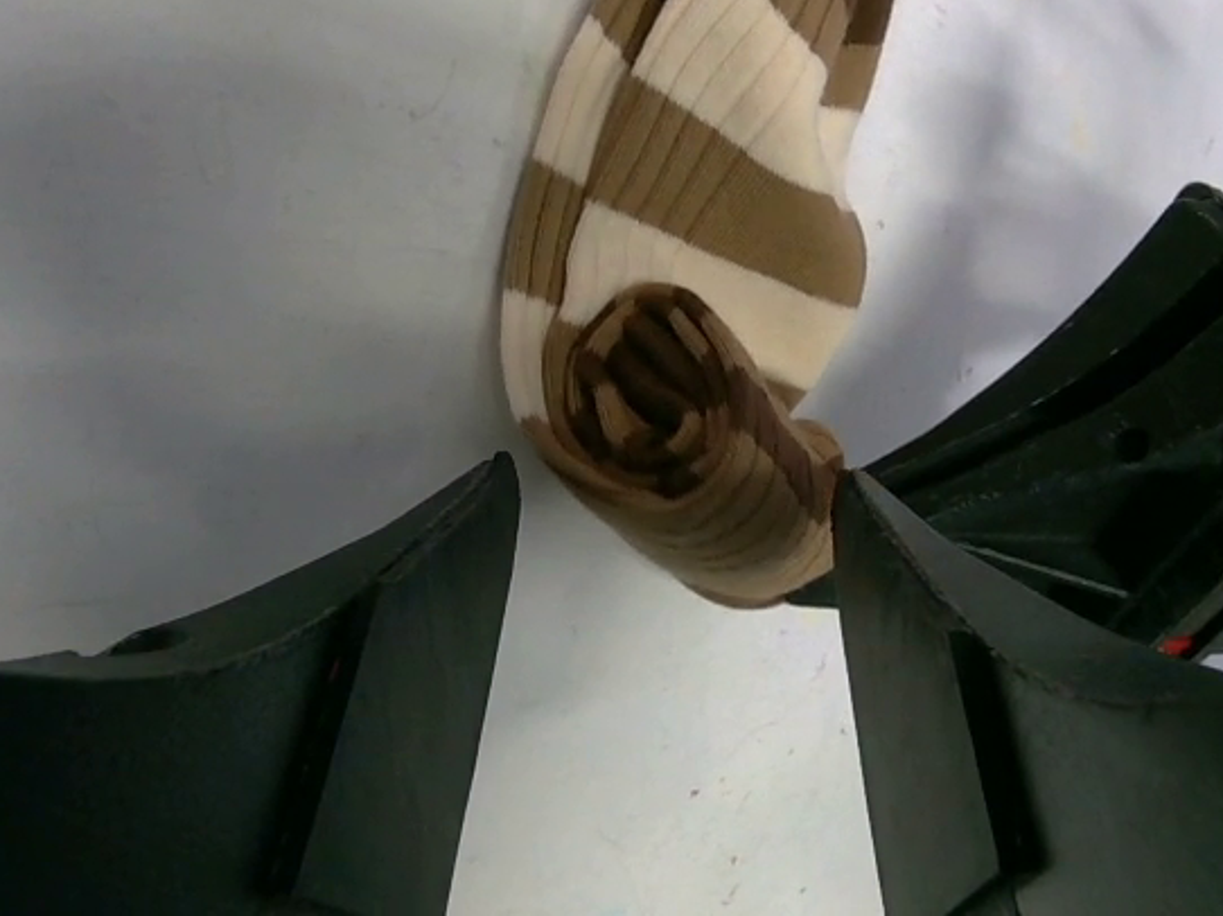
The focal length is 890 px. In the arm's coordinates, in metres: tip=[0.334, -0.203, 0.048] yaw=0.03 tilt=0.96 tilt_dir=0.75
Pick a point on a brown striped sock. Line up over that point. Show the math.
Brown striped sock: at (684, 271)
Spot straight below the gripper: (611, 458)
Error right in the picture ~ 0.029 m
Error up in the picture ~ 0.029 m
Picture right, in the arm's axes = (cos(yaw), sin(yaw)) = (cos(0.03), sin(0.03)) = (1.000, 0.030)
Picture up, in the arm's axes = (-sin(yaw), cos(yaw)) = (-0.030, 1.000)
Move = error right * picture right + error up * picture up = 0.029 * (1.000, 0.030) + 0.029 * (-0.030, 1.000) = (0.028, 0.030) m
Goal = tip + move = (0.334, -0.203) + (0.028, 0.030) = (0.362, -0.173) m
Distance to move = sqrt(0.028**2 + 0.030**2) = 0.041 m
Lined up before moving (within 0.02 m)? 0.041 >= 0.02, so no
